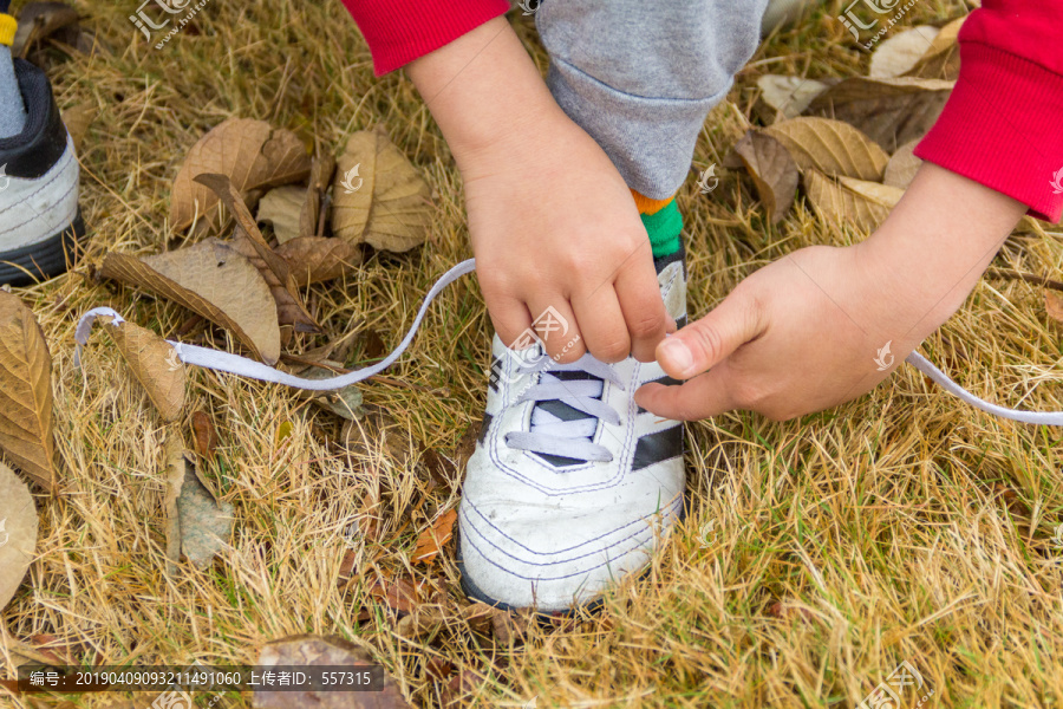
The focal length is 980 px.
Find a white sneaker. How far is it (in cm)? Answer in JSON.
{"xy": [568, 475], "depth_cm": 34.1}
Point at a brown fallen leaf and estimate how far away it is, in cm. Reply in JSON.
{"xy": [208, 288], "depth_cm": 36.6}
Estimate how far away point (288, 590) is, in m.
0.314
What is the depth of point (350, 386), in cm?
37.2
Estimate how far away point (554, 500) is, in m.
0.335
